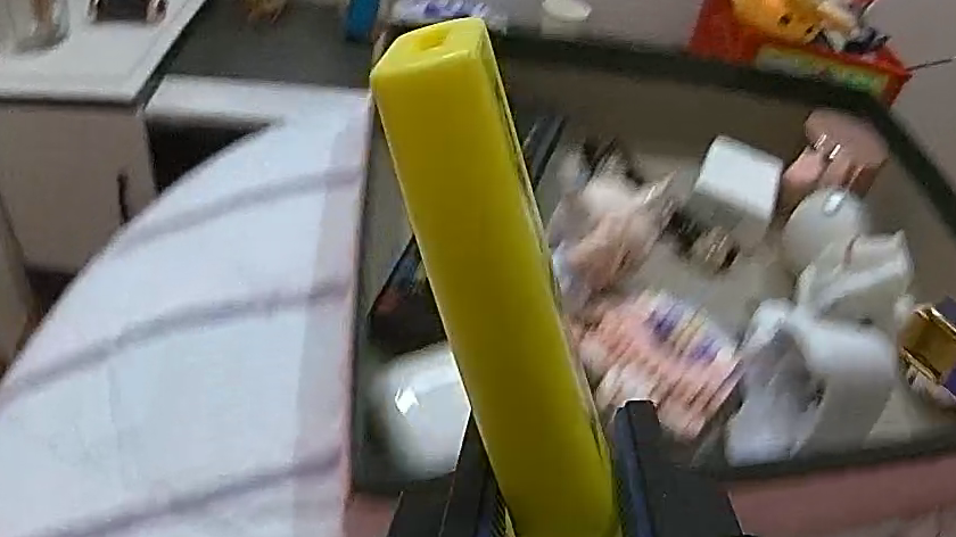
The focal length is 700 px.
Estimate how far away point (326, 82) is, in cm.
92.4
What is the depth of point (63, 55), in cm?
79.4
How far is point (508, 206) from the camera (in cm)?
8.1
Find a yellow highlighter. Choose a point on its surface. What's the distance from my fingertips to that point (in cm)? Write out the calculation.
Where the fingertips would meet: at (552, 426), depth ≈ 13.1 cm
Yellow highlighter: at (435, 88), depth ≈ 7.5 cm
Ahead = object depth - fingertip depth = 7.5 - 13.1 = -5.6 cm
Right of the fingertips ≈ -1.3 cm
Down from the fingertips ≈ -5.2 cm
Straight-line distance = √(ahead² + right² + down²) = √((-5.6)² + (-1.3)² + (-5.2)²) = 7.8 cm
